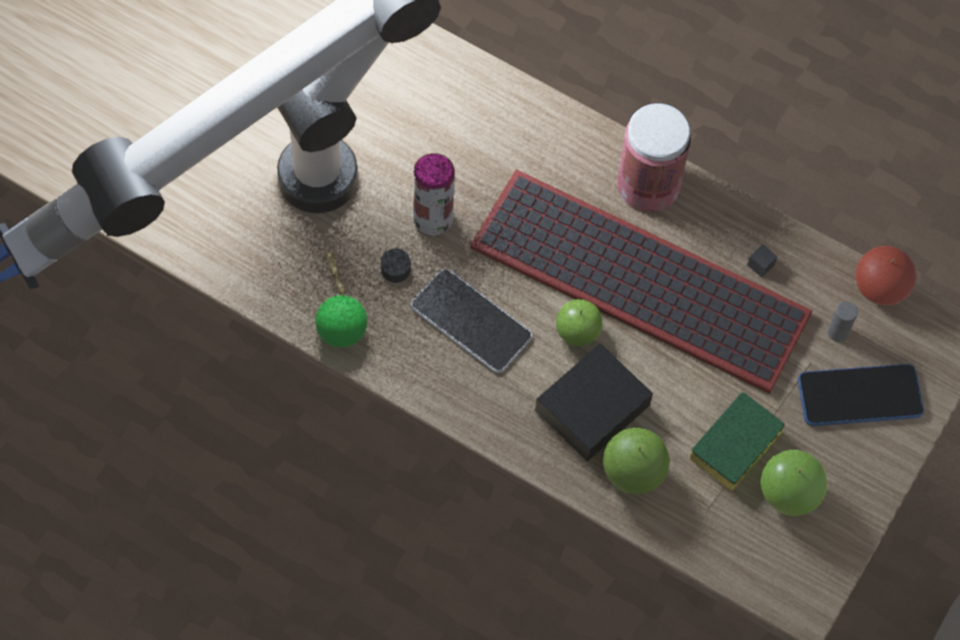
Which of the cube @ (762,260) and the surface at (383,629) is the camera farther from?
Answer: The surface at (383,629)
The cylinder @ (842,321) — depth? Measure in feet.
Answer: 8.8 feet
camera to the ball @ (341,321) distance pls
Measure in feet.
Answer: 8.8 feet
How far do you reckon the cube @ (762,260) is from the ball @ (341,321)? Measure in feet.
Answer: 1.8 feet
The surface at (523,316): less than 20 feet from camera?
Answer: Yes
